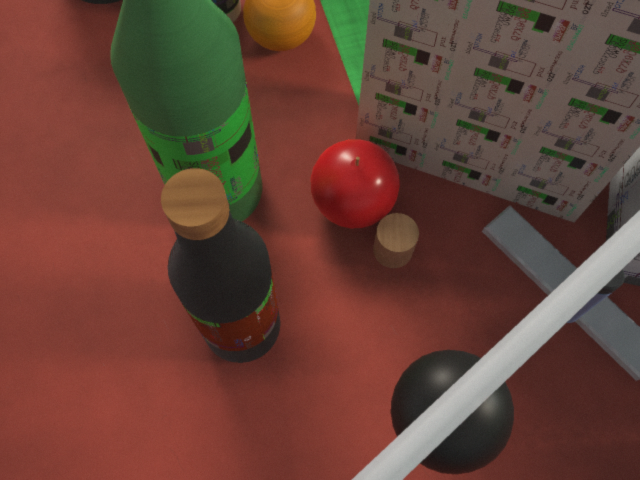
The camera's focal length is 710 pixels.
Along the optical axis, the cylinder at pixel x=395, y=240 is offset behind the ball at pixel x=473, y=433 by 22.9 centimetres.
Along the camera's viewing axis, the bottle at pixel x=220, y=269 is 37.9 centimetres out.
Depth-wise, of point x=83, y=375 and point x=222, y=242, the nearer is point x=222, y=242.
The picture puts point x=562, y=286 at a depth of 28.5 centimetres.
